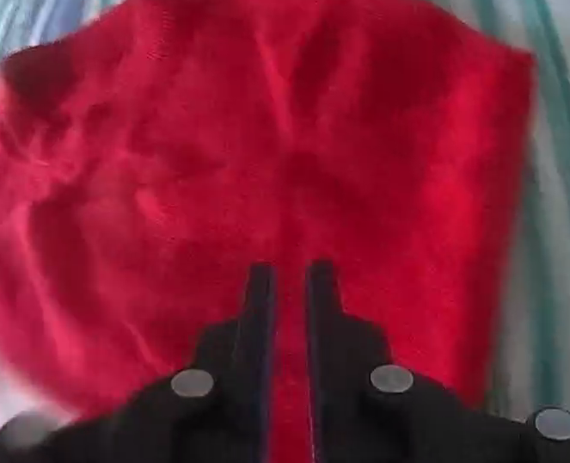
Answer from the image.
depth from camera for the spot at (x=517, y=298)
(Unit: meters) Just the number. 0.164
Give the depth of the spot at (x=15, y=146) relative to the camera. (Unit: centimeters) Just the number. 31.3
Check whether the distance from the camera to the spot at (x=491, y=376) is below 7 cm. no
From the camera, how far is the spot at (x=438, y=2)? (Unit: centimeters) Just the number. 20.0
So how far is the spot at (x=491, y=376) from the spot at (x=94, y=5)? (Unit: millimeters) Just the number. 340
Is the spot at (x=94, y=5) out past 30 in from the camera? no
